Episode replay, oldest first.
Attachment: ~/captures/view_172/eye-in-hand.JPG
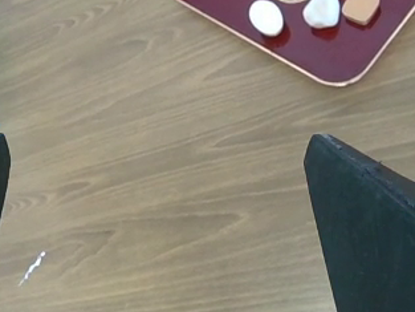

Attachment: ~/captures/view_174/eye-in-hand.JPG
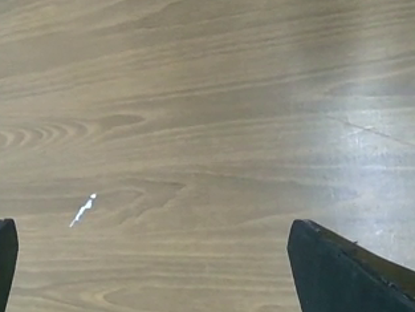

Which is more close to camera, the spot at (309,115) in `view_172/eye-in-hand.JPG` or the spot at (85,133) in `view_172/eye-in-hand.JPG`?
spot at (309,115) in `view_172/eye-in-hand.JPG`
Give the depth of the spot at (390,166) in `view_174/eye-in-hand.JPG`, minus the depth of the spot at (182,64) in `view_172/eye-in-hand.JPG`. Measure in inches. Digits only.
-7.2
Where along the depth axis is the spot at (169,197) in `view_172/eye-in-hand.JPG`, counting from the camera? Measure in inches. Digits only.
18.1
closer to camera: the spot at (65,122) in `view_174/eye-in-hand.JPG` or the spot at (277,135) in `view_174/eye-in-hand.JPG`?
spot at (277,135) in `view_174/eye-in-hand.JPG`
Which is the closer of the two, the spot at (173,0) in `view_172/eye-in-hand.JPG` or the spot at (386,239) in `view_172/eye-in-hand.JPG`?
spot at (386,239) in `view_172/eye-in-hand.JPG`
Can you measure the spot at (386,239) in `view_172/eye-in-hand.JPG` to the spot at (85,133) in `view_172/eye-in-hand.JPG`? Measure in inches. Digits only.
17.4
